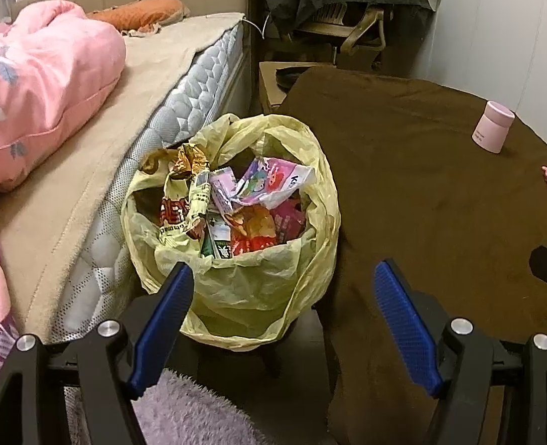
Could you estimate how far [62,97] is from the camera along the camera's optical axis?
291 millimetres

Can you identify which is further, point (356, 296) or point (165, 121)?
point (165, 121)

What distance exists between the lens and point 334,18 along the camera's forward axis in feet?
3.414

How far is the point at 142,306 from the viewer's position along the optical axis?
0.087 m

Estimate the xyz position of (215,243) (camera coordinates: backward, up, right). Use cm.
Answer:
(-30.3, -2.1, -5.8)

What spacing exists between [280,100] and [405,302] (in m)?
0.908

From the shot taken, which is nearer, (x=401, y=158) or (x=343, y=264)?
(x=343, y=264)

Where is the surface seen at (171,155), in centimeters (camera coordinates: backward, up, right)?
(-33.7, 7.5, -11.8)

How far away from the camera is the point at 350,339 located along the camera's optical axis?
206 millimetres

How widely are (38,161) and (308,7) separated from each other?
3.472ft

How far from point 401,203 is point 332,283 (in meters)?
0.103

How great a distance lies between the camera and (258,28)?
48.23 inches

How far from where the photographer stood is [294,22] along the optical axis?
1050mm

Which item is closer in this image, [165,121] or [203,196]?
[203,196]

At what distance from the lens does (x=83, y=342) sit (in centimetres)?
6.7

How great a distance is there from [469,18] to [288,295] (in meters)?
1.348

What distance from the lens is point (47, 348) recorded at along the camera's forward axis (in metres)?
0.068

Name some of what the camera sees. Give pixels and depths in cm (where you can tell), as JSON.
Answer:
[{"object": "yellow trash bag", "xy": [236, 231], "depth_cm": 30.5}, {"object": "table", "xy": [436, 191], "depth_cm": 29.0}, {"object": "fuzzy lilac rug", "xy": [206, 437]}, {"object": "bed", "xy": [165, 86], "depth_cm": 46.4}]
